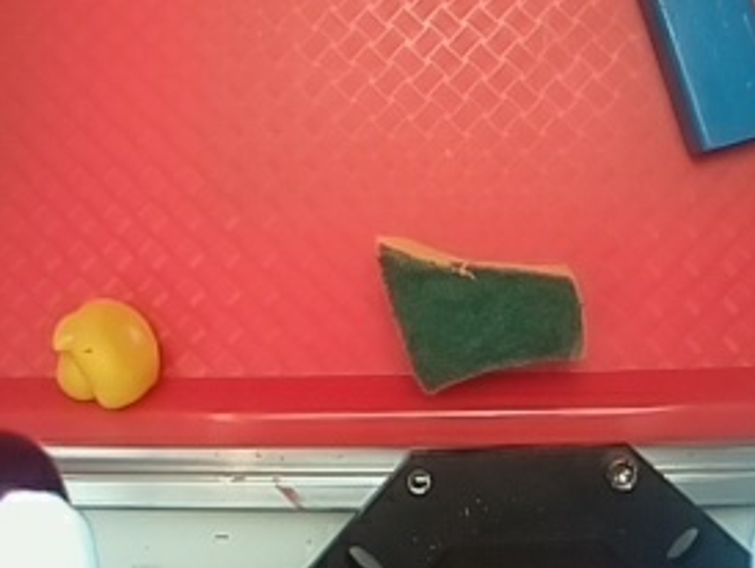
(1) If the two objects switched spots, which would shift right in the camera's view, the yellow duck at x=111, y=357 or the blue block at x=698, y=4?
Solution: the yellow duck
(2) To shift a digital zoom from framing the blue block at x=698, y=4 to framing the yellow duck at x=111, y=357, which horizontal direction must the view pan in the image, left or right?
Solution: left
